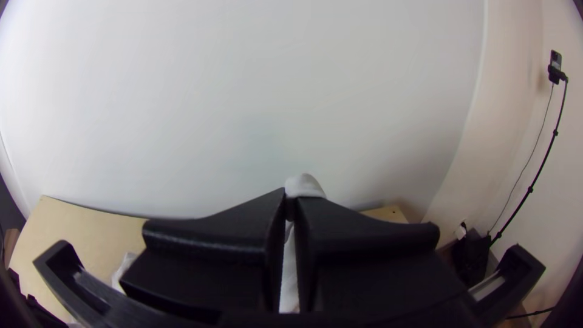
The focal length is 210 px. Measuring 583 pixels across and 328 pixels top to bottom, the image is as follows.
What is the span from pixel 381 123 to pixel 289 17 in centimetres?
26.9

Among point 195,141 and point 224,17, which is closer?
point 224,17

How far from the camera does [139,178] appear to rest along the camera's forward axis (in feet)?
1.167

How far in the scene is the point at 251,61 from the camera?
0.302 m

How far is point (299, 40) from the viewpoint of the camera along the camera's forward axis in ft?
0.981

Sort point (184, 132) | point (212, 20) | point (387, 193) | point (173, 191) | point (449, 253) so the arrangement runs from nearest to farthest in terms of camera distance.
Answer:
point (212, 20) < point (184, 132) < point (173, 191) < point (387, 193) < point (449, 253)

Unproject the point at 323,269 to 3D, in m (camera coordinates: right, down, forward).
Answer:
(0.007, 0.027, 0.037)

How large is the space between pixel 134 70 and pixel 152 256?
352 mm

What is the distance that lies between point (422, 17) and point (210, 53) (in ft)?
1.319

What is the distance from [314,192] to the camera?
0.094m

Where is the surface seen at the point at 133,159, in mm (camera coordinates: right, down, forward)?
(-318, 42, 333)

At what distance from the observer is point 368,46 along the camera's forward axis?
320mm

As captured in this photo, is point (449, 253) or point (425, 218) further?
point (449, 253)

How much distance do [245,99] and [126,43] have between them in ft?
0.785

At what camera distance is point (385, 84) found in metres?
0.360

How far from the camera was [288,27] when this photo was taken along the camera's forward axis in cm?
28.6

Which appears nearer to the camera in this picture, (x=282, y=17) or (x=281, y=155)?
(x=282, y=17)

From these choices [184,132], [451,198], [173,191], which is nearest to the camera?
[184,132]

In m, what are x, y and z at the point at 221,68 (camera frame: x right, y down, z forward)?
(-0.107, -0.108, 0.297)

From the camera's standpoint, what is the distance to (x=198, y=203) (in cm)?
41.0

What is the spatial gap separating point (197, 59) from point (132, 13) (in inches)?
6.08

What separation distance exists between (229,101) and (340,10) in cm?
23.5

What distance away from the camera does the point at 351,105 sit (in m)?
0.368
